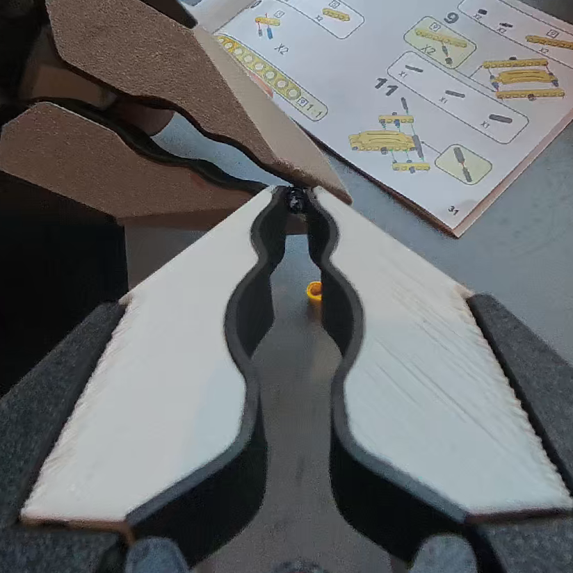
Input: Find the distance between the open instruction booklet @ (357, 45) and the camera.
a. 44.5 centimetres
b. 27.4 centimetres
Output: b.
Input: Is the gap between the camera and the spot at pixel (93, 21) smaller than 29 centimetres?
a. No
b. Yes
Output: b.
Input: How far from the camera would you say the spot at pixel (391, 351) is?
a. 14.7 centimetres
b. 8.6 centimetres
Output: b.
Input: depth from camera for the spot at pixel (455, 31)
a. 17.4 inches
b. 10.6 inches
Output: b.
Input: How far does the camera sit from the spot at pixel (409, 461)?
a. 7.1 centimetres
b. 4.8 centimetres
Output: a.
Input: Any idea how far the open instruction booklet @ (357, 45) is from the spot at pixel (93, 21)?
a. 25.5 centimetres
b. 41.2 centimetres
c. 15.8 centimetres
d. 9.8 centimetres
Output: c.
